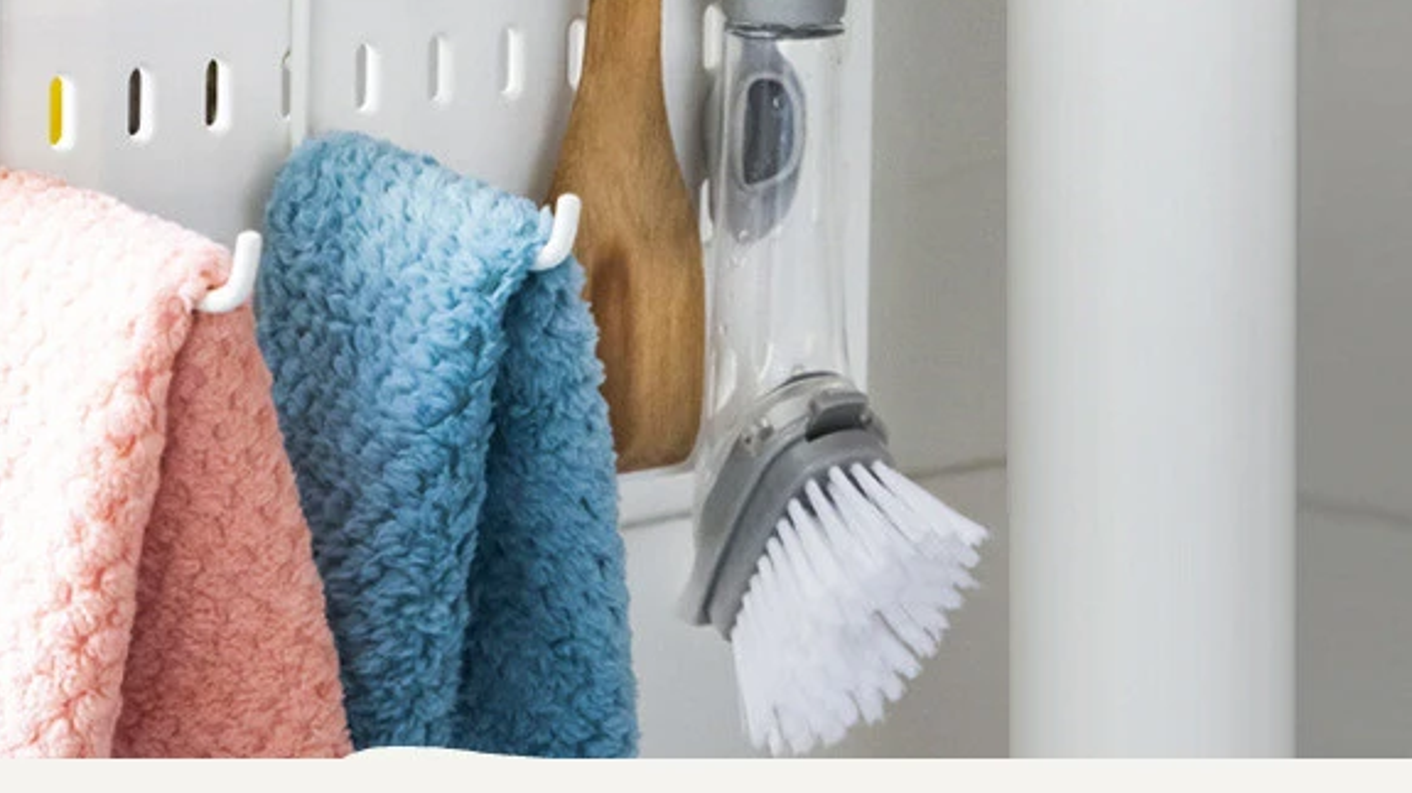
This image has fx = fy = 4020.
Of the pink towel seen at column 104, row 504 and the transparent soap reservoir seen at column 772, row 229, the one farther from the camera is the transparent soap reservoir.
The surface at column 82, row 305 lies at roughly 996 mm from the camera.
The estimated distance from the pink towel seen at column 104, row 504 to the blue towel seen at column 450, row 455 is 106 mm.
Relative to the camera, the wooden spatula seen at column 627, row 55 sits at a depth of 1143 mm.
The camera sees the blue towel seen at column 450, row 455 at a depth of 1039 mm.
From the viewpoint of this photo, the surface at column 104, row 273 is 998 mm away.
